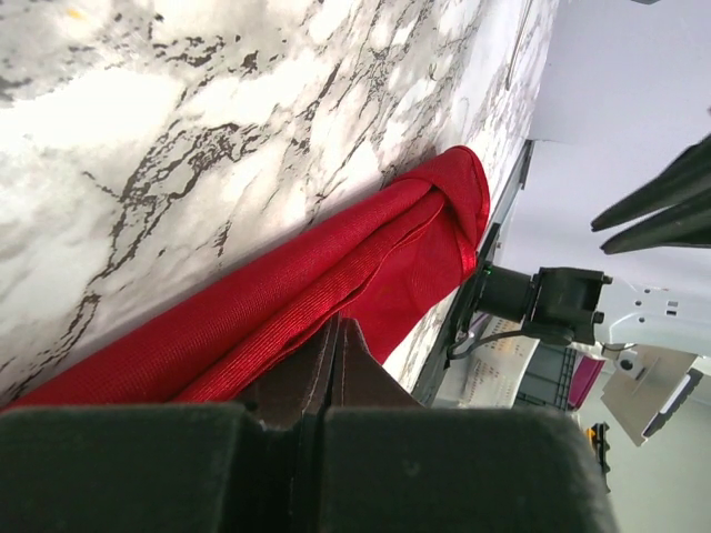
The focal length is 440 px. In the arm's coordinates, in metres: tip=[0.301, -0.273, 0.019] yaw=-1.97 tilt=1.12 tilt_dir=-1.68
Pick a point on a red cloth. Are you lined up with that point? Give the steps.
Red cloth: pixel (233, 328)
Spot straight below the gripper: (319, 319)
Offset right in the image ≈ -0.048 m
Offset up in the image ≈ 0.041 m, ignoring height (the point only appears below the landing spot because of the viewpoint)
Image right, in the arm's axes = (cos(yaw), sin(yaw)) = (cos(-1.97), sin(-1.97)) = (-0.389, -0.921)
Image up, in the arm's axes = (-sin(yaw), cos(yaw)) = (0.921, -0.389)
Move = offset right × image right + offset up × image up = -0.048 × (-0.389, -0.921) + 0.041 × (0.921, -0.389) = (0.056, 0.028) m
Target = tip + move = (0.301, -0.273) + (0.056, 0.028) = (0.357, -0.245) m
Distance to move = √(0.056² + 0.028²) = 0.063 m
Lined up (within 0.02 m)? 0.063 ≥ 0.02, so no
